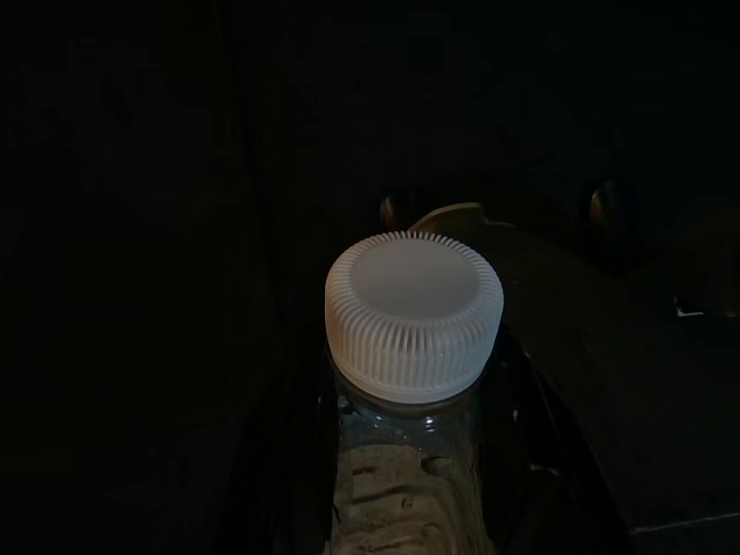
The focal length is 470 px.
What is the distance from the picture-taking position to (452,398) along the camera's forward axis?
74mm

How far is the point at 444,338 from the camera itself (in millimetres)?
71

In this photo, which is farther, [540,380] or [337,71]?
[337,71]

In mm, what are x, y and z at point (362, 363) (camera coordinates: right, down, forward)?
(-2, 14, 74)

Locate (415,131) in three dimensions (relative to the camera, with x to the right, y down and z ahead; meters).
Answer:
(0.055, -0.191, 0.620)

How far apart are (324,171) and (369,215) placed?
81mm

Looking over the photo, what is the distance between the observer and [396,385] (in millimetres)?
74

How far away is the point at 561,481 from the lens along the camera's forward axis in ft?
0.222

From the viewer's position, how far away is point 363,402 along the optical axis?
7.7cm

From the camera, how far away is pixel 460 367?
0.239 ft

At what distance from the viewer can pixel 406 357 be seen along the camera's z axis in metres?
0.071

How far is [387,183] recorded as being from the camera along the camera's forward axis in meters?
0.615

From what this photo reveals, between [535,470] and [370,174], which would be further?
[370,174]

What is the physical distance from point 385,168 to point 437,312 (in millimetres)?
562

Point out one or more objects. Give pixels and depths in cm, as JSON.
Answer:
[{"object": "capped bottle", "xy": [414, 347], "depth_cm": 7.1}]

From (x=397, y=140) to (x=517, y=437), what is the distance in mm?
584
